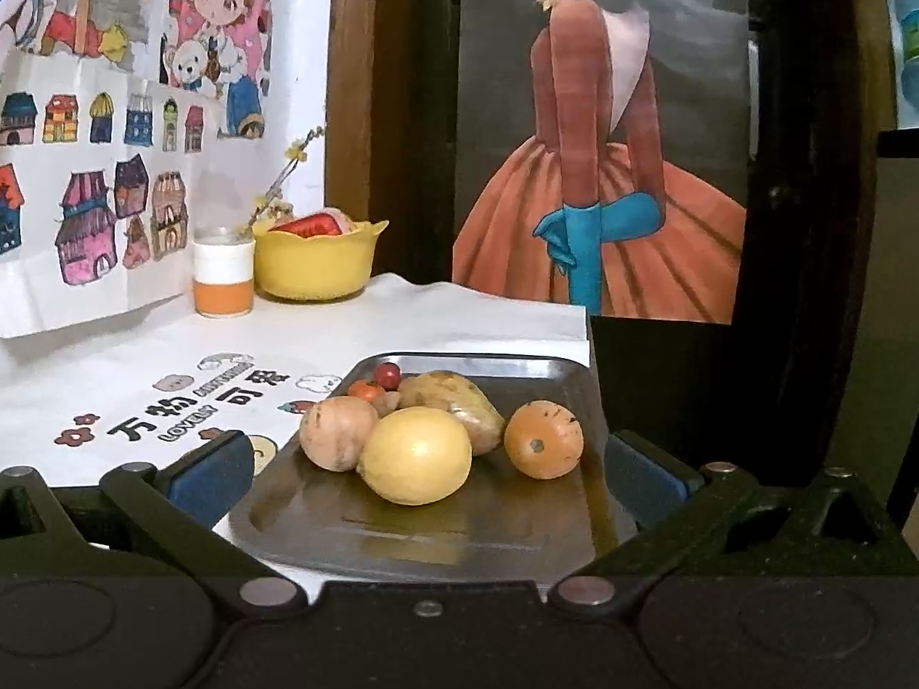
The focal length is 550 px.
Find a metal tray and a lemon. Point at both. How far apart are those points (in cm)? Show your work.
Metal tray: at (509, 526), depth ≈ 27.0 cm
Lemon: at (416, 457), depth ≈ 27.6 cm
Difference across the image ≈ 6.2 cm
Depth difference = 27.6 - 27.0 = 0.6 cm
Straight-line distance = sqrt(difference across the image^2 + depth difference^2) = sqrt(6.2^2 + 0.6^2) = 6.2 cm
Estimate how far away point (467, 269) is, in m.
1.089
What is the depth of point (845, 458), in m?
0.659
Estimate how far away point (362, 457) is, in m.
0.285
